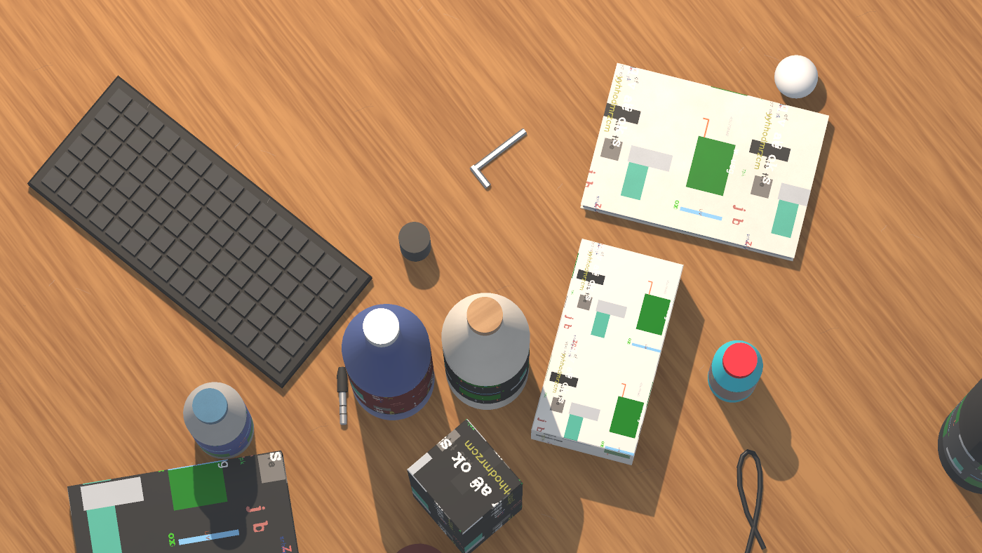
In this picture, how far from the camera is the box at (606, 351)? 3.16 m.
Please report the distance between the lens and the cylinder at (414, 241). 3.20 m.
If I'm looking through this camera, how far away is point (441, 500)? 2.99 m.
